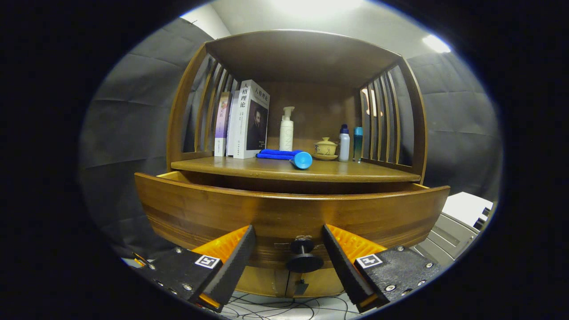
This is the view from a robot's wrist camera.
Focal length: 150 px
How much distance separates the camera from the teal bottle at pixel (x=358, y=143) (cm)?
The depth is 47.7 centimetres.
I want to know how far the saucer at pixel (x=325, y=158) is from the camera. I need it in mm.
Somewhere near 448 millimetres.
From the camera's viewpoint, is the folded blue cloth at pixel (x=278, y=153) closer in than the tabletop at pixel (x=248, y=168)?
no
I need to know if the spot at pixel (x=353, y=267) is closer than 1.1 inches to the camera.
no
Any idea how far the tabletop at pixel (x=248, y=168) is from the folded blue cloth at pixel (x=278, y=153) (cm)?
18.5 centimetres
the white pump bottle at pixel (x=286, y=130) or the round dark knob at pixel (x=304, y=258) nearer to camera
The closer one is the round dark knob.
